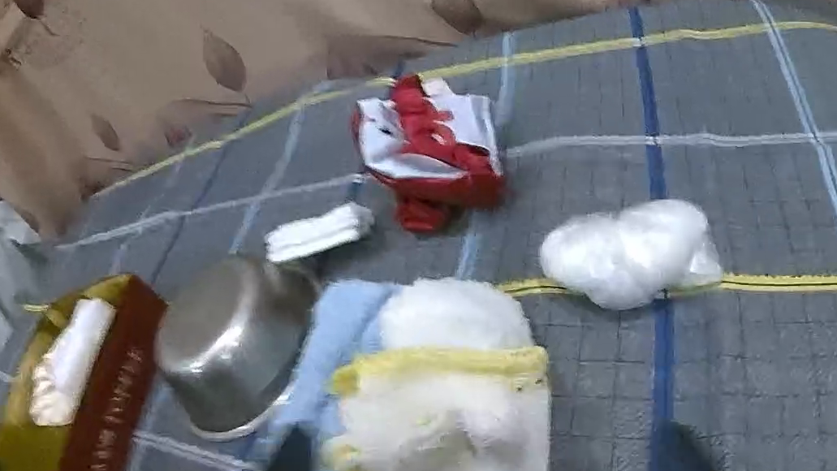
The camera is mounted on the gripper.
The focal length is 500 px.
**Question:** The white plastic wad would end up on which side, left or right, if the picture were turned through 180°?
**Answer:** Left.

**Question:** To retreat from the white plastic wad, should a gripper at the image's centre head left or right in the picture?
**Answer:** Left.

